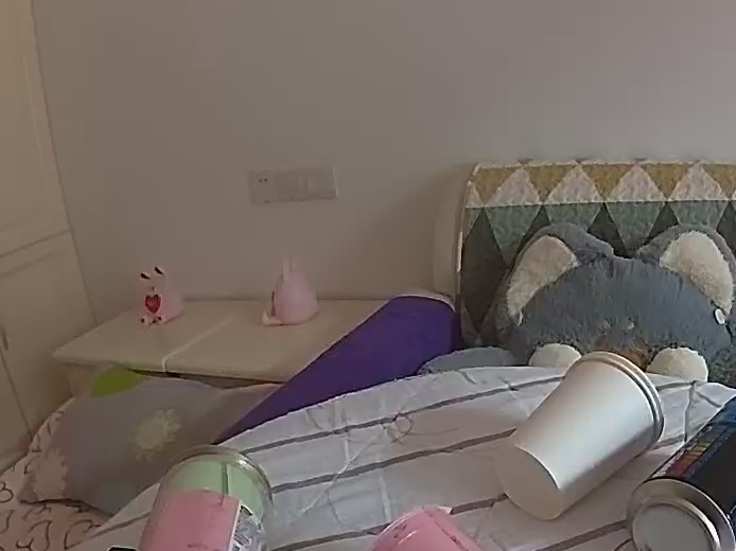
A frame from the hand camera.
From the point of view of a person staring straight into this camera, is the white paper cup toward their left or right? -> Left.
Relative to the white paper cup, is the camera's pointing error a rightward one? -> No.
